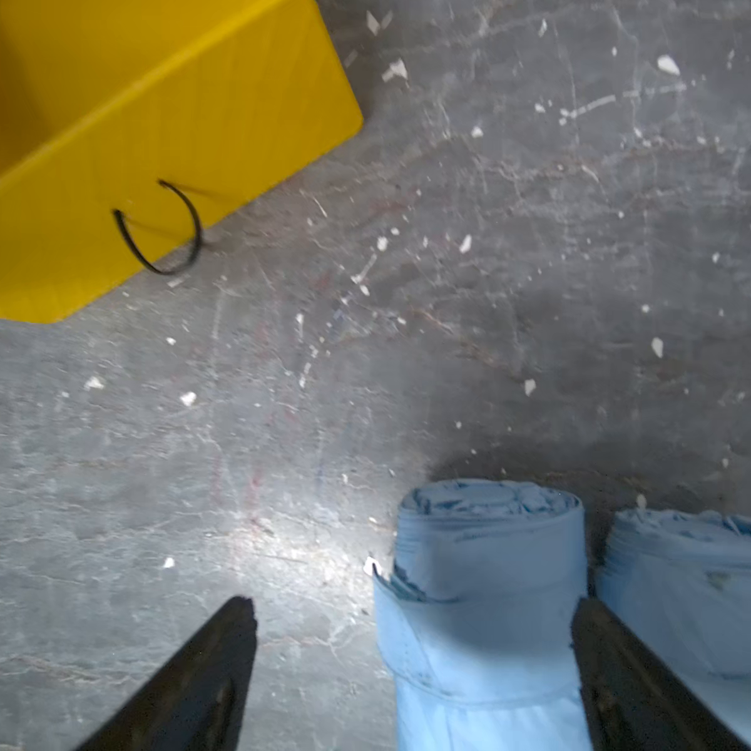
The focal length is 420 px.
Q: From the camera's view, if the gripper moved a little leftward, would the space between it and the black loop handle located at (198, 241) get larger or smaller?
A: smaller
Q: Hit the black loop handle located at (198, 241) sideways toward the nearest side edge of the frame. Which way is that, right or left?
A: left
